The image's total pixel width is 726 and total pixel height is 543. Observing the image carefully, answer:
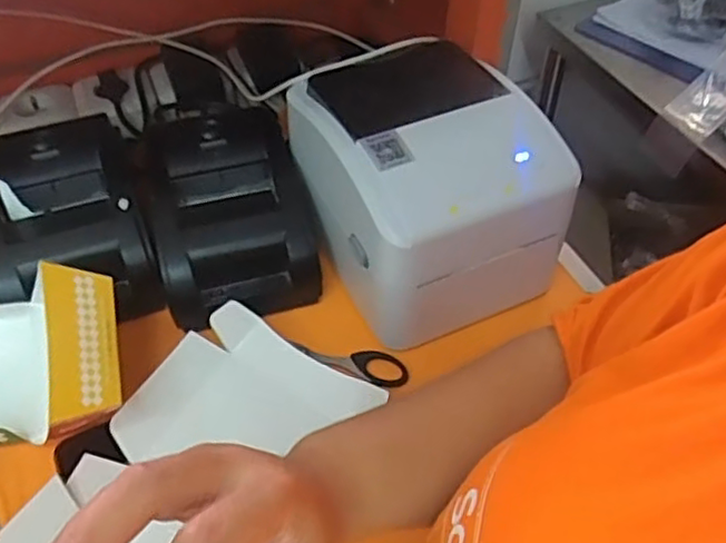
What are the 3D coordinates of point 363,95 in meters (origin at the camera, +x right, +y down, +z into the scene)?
(0.000, -0.138, 0.545)

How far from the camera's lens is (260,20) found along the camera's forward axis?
2.494 ft

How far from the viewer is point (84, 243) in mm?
568

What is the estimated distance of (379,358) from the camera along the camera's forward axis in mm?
564

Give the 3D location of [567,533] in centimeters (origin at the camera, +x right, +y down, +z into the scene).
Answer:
(7.1, 9.1, 24.2)

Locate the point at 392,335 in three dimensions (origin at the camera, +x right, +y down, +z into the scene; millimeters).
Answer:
(24, 53, 576)

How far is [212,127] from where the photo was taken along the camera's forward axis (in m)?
0.600

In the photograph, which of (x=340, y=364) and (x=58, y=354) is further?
(x=340, y=364)

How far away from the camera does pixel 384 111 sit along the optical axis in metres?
0.526

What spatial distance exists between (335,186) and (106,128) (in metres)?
0.245

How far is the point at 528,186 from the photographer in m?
0.501

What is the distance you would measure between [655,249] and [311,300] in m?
0.750

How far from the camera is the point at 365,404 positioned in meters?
0.513

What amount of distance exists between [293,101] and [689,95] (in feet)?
1.572

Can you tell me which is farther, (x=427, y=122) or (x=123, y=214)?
(x=123, y=214)

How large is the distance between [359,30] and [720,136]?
17.05 inches

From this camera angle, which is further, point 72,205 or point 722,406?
point 72,205

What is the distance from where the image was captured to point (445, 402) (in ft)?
1.206

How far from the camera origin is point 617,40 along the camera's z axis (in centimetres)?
89.5

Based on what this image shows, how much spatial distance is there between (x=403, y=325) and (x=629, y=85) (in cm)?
48.5

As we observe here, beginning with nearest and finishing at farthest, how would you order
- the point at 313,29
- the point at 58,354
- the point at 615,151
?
the point at 58,354
the point at 313,29
the point at 615,151

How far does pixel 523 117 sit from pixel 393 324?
0.191 m

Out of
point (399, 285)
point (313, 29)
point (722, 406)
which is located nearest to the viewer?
point (722, 406)
